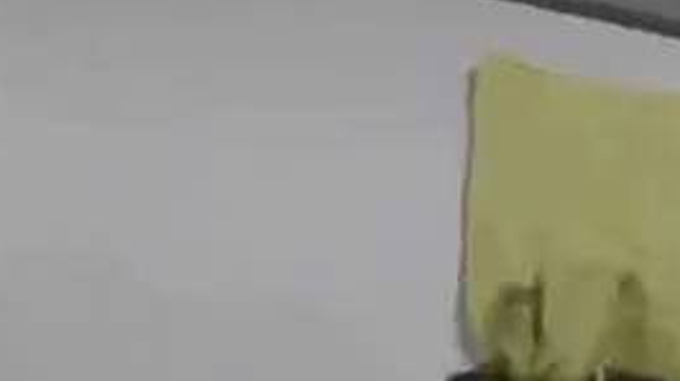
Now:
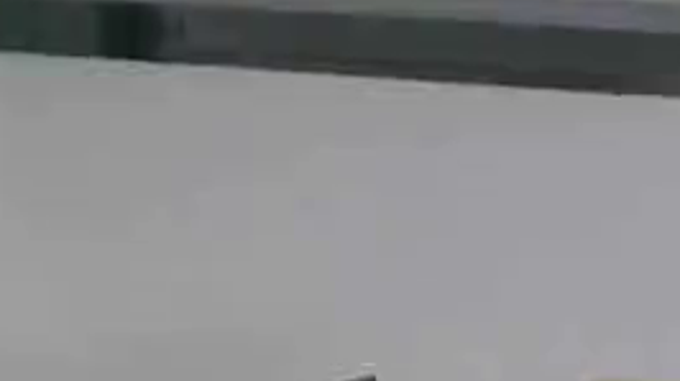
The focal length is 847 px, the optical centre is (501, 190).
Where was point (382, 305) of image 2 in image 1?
[354, 104]
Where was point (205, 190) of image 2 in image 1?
[217, 17]
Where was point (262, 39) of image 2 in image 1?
out of view
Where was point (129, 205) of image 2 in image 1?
[152, 15]
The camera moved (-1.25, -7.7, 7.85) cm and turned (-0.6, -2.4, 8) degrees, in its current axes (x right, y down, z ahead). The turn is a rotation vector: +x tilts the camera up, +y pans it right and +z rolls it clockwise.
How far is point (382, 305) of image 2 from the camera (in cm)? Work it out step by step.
Match in image 1: (354, 104)
Lens distortion: small
With the camera's turn undone = (354, 104) rotated by (0.6, 2.4, -8) degrees = (379, 114)
Parallax in y = 114 - 305 = -191 px
Pixels from centre = 114 - 190 = -76 px
Depth = (focal length · move down - pixels from centre · move ahead) / parallax = (847 · (-7.7) - (-76) · 7.85) / (-191) = (-6521.9 - (-596.6)) / (-191) = -5925.3 / (-191) = 31.0 cm
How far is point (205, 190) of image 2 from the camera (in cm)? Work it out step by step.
Match in image 1: (217, 17)
Lens distortion: small
With the camera's turn undone = (217, 17) rotated by (0.6, 2.4, -8) degrees = (234, 48)
Parallax in y = 48 - 190 = -142 px
Pixels from centre = 48 - 190 = -142 px
Depth = (focal length · move down - pixels from centre · move ahead) / parallax = (847 · (-7.7) - (-142) · 7.85) / (-142) = (-6521.9 - (-1114.7)) / (-142) = -5407.2 / (-142) = 38.1 cm
